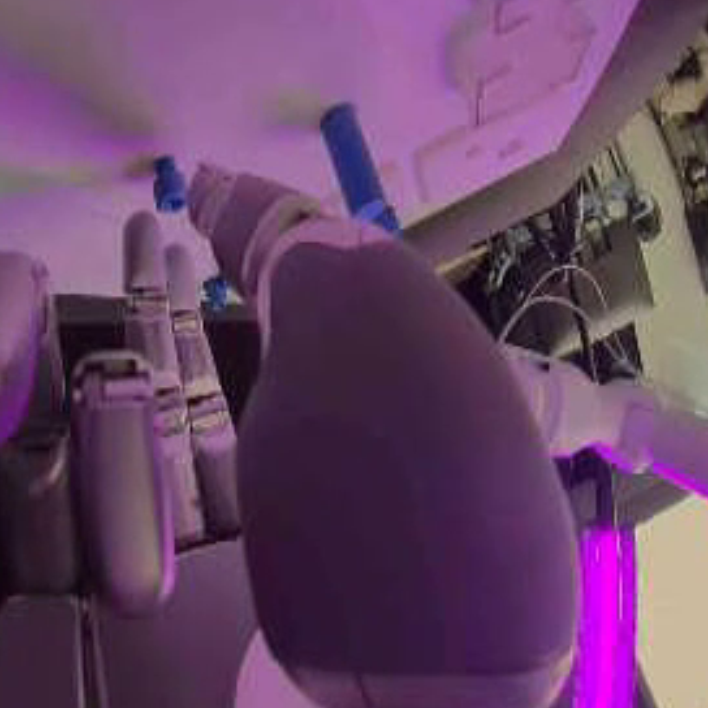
the spot at pixel <180, 102>/the tilted peg seen at <360, 165> farther from lens: tilted peg seen at <360, 165>
the tilted peg seen at <360, 165> → the spot at pixel <258, 40> length (centimetres): 5.3
the spot at pixel <381, 81> distance from viewpoint (centimetres): 14.0
